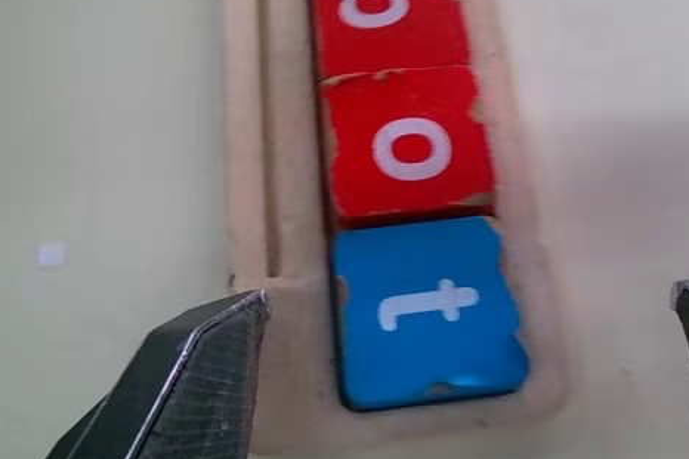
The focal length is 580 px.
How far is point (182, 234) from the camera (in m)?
0.114
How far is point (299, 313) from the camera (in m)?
0.104
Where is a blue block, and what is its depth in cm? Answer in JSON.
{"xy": [429, 326], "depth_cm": 9.6}
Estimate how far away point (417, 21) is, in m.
0.114
